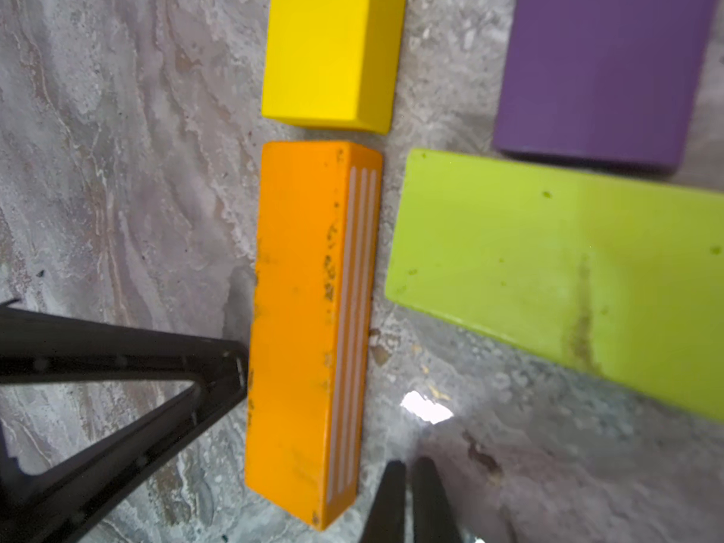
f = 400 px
1. Depth comparison between the skewed lime green block at pixel (625,278) and the orange block at pixel (319,206): which is farther?
The orange block
2. How long is it, the orange block at pixel (319,206)?
86 mm
3. Let's figure out how wide the orange block at pixel (319,206) is.
31 mm
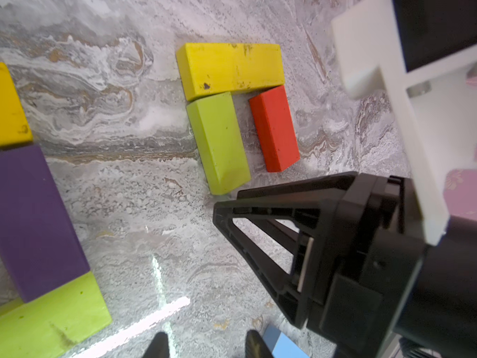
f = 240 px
4. Depth comparison between the red block at pixel (270,107) and the purple block at pixel (7,181): which is farther?
The red block
5. Let's figure out how wide the red block at pixel (270,107) is.
32 mm
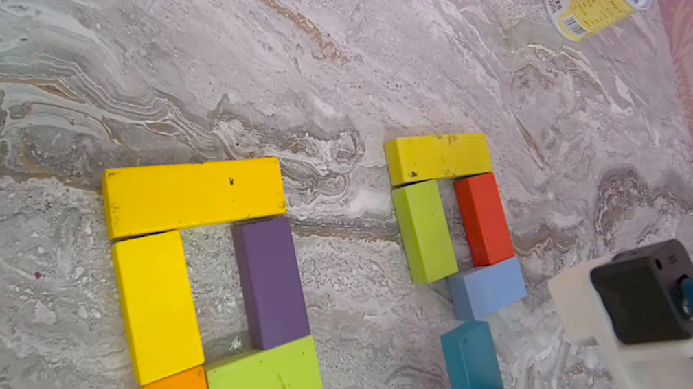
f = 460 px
6. Depth comparison between the red block at pixel (479,194) and the long yellow block at pixel (163,197): which is farther?
The red block
7. Let's figure out how wide the long yellow block at pixel (163,197) is.
29 mm
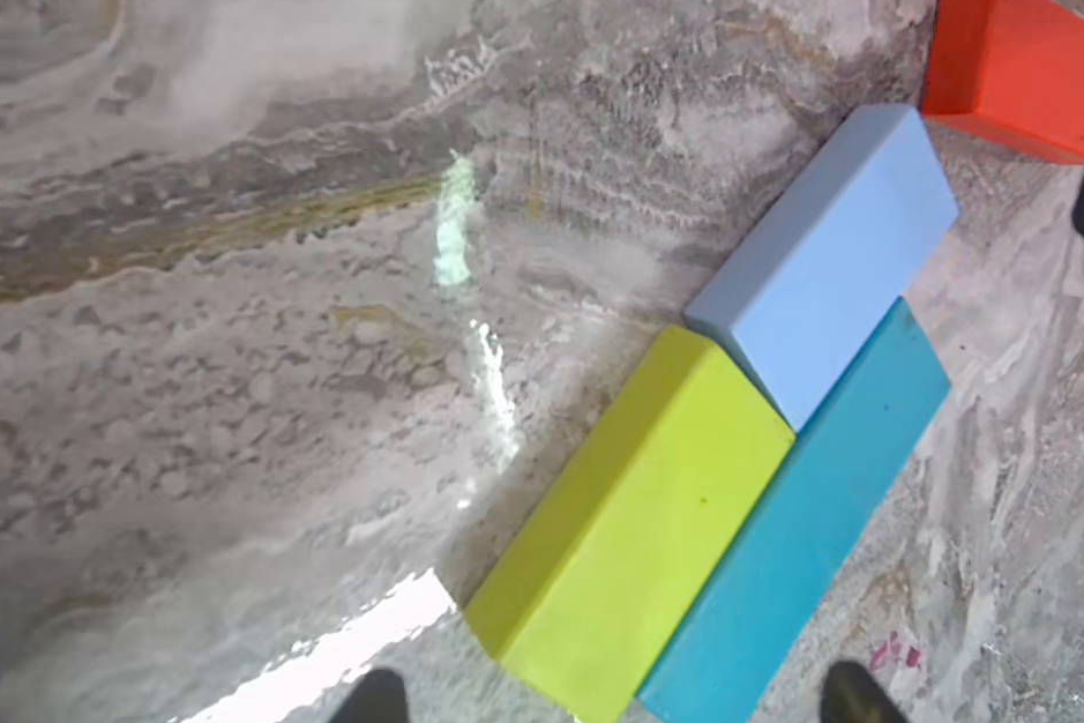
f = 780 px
8. Depth comparison between the orange block at pixel (1022,73) and the skewed lime green block at pixel (575,611): which is farther?
The orange block
9. Let's figure out how wide the skewed lime green block at pixel (575,611) is.
33 mm
